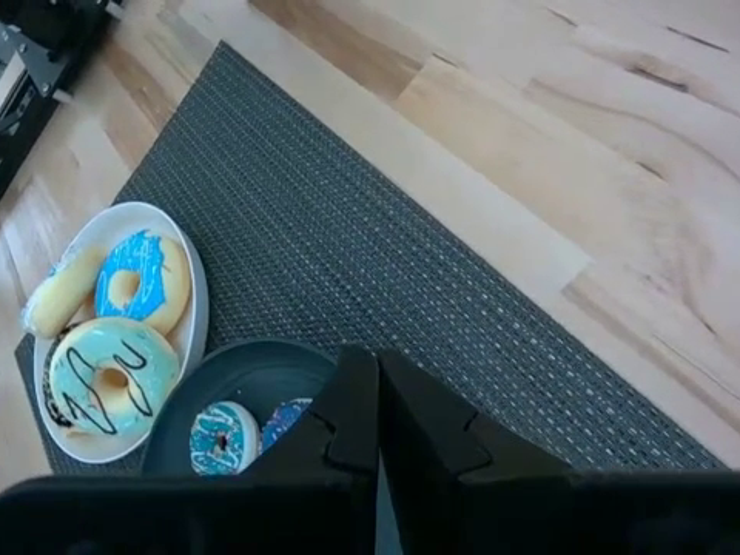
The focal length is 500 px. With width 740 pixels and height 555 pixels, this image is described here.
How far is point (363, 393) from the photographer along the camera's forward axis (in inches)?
3.23

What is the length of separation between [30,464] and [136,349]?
0.22 m

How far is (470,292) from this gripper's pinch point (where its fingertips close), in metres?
0.16

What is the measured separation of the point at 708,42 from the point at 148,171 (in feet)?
1.25

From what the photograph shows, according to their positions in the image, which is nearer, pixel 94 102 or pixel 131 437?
pixel 131 437

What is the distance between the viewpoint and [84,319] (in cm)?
36.1

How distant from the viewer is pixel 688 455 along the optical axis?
20.3cm

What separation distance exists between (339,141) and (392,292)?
0.355 ft

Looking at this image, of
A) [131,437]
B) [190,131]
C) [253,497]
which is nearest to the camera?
[253,497]

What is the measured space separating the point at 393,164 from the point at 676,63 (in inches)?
5.53

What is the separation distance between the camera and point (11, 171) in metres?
0.54

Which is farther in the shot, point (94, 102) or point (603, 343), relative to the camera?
point (94, 102)

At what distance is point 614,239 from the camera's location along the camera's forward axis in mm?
233

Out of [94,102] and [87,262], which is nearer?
[87,262]

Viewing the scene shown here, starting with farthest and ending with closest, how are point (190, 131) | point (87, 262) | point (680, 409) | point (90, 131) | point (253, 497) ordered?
point (90, 131) → point (190, 131) → point (87, 262) → point (680, 409) → point (253, 497)

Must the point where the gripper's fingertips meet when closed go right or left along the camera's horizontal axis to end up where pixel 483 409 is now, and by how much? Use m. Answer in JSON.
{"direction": "right", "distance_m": 0.052}

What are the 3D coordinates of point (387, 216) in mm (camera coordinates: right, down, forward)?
(10, -35, 291)

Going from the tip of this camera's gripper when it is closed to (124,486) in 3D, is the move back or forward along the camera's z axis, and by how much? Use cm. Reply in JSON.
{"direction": "back", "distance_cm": 7.6}

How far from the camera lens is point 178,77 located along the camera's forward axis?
42.3 cm

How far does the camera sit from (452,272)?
266 millimetres

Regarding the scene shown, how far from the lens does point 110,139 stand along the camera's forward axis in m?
0.46

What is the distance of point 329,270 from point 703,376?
18.8 centimetres

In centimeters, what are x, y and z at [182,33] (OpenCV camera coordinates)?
(-16.7, -21.7, 43.3)

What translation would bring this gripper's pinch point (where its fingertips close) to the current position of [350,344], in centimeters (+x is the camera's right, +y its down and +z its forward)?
(-1.3, 1.9, 17.5)

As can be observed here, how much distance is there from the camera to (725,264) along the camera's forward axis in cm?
21.2

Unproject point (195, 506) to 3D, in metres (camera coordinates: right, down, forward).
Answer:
(-0.012, 0.016, 0.034)

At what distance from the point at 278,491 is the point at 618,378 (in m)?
0.22
